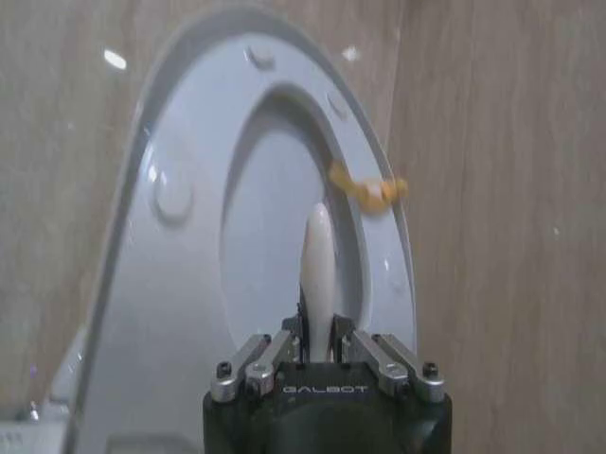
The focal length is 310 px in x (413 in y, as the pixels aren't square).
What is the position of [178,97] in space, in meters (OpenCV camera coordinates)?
(-0.111, -0.089, 0.274)

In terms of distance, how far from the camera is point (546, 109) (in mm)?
546

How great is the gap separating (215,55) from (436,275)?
55.0cm

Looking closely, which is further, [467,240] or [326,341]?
[467,240]

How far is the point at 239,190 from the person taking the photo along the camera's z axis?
0.336m

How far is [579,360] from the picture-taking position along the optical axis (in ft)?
1.493

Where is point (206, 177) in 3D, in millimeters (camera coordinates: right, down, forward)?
(-82, -35, 261)

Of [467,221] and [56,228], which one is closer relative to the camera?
[56,228]

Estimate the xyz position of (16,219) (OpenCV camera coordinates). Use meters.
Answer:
(-0.384, -0.012, 0.413)

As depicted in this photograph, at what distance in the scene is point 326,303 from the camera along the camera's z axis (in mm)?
177

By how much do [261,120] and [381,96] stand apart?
0.548m

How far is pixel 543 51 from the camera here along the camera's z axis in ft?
1.866

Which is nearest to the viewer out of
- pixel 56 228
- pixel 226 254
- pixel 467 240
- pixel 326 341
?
pixel 326 341

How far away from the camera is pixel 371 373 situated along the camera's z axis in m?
0.137

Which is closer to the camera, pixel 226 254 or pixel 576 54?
pixel 226 254

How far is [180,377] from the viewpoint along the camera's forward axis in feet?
0.782

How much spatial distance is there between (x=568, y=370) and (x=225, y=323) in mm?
525

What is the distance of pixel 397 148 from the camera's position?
2.619 ft

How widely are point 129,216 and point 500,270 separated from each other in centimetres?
59.8

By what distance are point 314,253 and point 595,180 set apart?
546mm

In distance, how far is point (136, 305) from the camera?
22.1 cm

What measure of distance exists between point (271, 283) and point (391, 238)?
157 mm

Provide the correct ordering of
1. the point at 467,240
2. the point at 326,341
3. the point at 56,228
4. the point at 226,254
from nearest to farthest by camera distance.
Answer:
the point at 326,341
the point at 226,254
the point at 56,228
the point at 467,240
